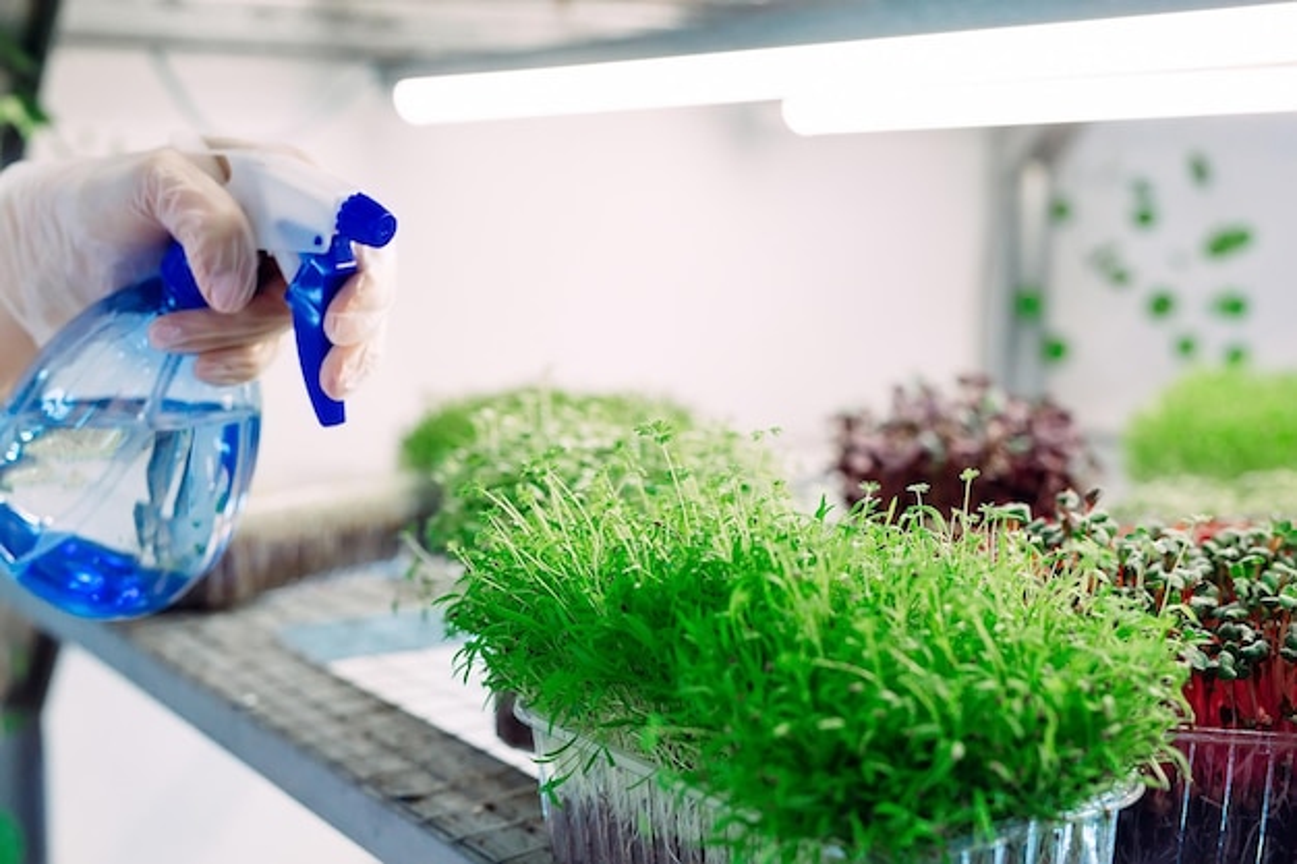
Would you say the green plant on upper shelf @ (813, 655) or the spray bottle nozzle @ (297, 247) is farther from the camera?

The spray bottle nozzle

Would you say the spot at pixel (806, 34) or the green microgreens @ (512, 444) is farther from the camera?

The green microgreens @ (512, 444)

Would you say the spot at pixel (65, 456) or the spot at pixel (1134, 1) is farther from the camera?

The spot at pixel (65, 456)

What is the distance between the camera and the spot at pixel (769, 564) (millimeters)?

Around 658 mm

